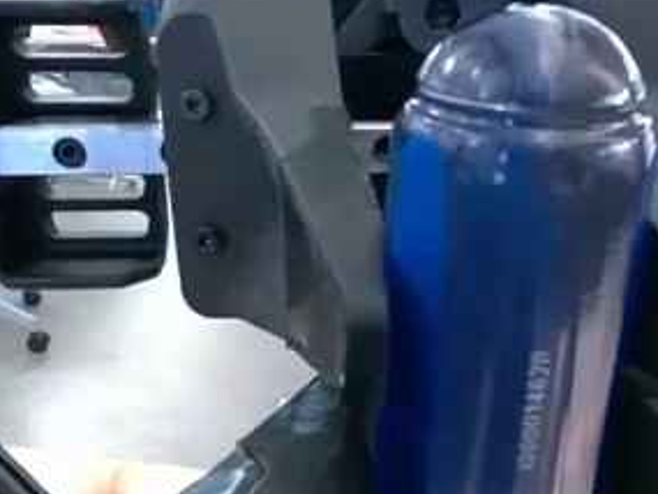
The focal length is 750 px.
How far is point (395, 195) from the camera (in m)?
0.081
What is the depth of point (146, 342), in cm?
250.7
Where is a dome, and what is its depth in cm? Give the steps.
Location: (532, 72)
Edge pixels: (432, 51), (635, 67)
Size in the image = sqrt((635 - 432)^2 + (67 - 51)^2) = 204 px
Real size: about 2.1 cm
Distance = focal length * real size / size in the image = 750 * 2.1 / 204 = 7.7 cm
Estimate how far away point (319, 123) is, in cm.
11.4
